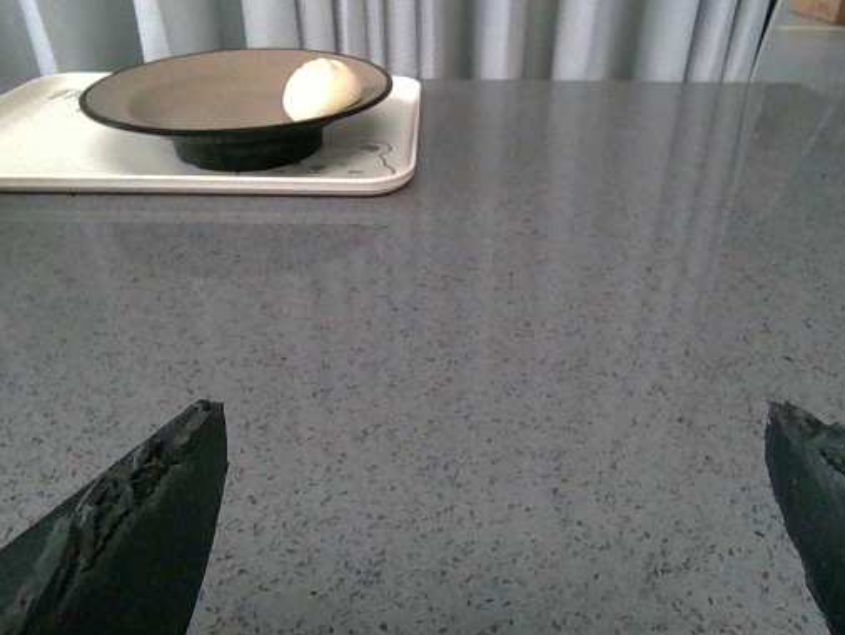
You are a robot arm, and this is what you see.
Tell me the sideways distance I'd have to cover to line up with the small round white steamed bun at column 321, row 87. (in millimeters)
Probably 84 mm to the left.
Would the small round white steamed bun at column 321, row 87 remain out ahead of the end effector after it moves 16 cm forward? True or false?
True.
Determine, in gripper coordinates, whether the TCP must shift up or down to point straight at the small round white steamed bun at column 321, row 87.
You'd move down.
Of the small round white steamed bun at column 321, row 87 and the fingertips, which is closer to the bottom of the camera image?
The fingertips are closer to the bottom edge than the small round white steamed bun at column 321, row 87.
